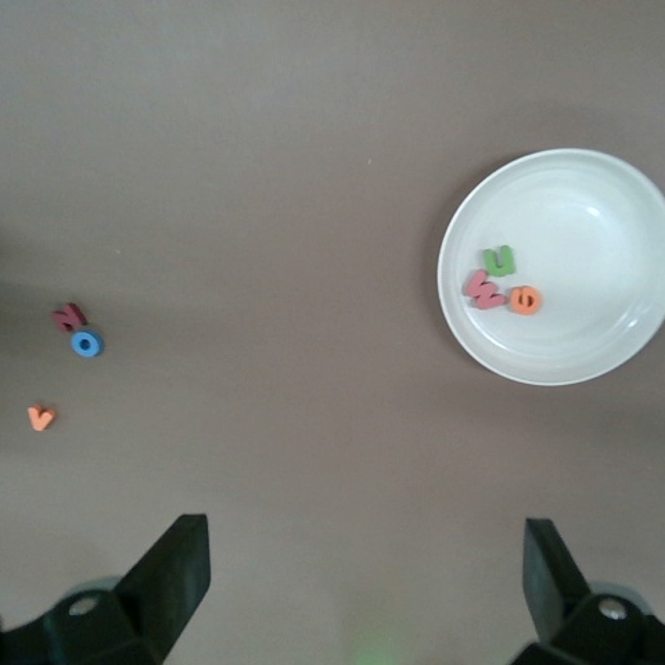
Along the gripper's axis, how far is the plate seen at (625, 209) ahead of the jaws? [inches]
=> The forward offset of the plate seen at (625, 209) from the gripper's fingertips along the approach axis is 11.4 inches.
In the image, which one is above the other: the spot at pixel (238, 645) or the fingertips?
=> The fingertips appear above the spot at pixel (238, 645) in the image.
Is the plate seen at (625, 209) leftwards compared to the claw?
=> no
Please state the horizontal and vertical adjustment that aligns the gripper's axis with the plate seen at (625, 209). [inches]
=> The in-plane displacement from the gripper axis to the plate seen at (625, 209) amounts to 7.6 inches right and 5.1 inches up.
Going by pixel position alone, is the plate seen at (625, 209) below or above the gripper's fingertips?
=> The plate seen at (625, 209) appears above the gripper's fingertips in the picture.
